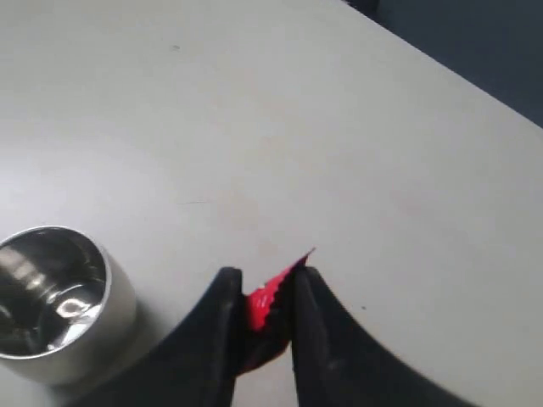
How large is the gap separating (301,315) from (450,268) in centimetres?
25.5

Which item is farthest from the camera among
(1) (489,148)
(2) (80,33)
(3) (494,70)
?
(3) (494,70)

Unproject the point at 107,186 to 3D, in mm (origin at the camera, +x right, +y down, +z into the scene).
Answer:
(-127, 1, 329)

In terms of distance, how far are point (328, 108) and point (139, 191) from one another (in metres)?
0.188

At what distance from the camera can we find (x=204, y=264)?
0.300 meters

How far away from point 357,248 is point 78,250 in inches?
7.54

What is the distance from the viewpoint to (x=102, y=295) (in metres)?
0.263

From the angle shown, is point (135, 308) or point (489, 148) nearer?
point (135, 308)

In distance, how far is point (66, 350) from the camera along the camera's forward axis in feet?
0.629

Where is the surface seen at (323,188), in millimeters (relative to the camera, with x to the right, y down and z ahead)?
(44, 3, 344)

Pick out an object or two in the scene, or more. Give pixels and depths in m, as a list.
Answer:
- cup (50,300): 0.254 m

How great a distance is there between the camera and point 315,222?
32.6 centimetres

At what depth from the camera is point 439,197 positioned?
13.69 inches

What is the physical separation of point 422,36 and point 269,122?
0.503 metres

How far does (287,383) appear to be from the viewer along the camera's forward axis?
262 mm

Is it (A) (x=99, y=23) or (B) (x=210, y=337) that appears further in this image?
(A) (x=99, y=23)

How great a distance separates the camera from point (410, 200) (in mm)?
345

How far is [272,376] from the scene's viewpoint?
26.3cm
